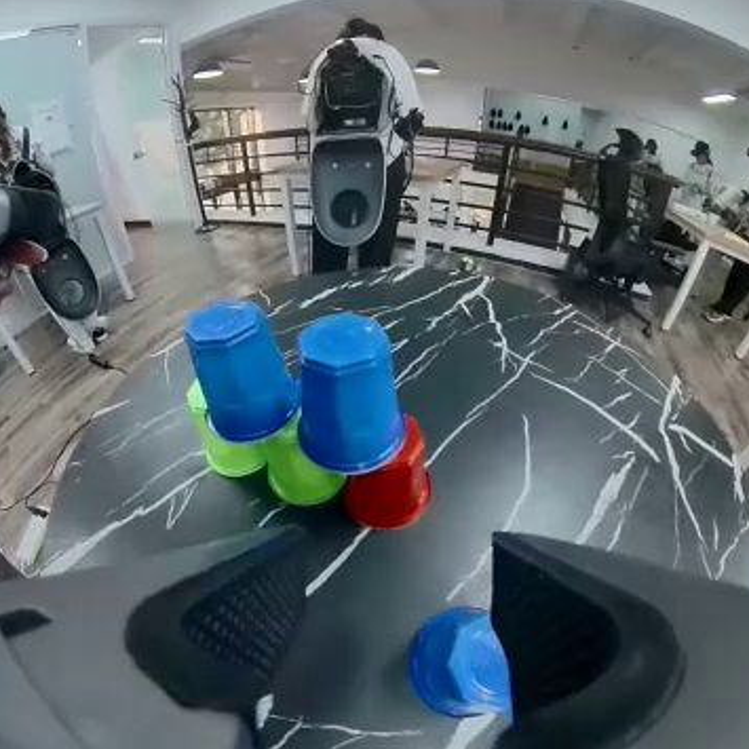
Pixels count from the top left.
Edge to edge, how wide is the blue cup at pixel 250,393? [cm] 5.0 cm wide.
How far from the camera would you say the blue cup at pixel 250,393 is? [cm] About 18.5 cm from the camera.
